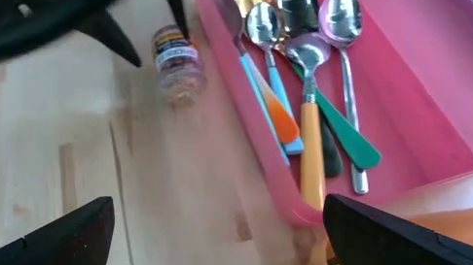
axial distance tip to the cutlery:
18.5 cm
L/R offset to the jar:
2.6 cm left
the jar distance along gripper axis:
16.3 cm
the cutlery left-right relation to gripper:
right
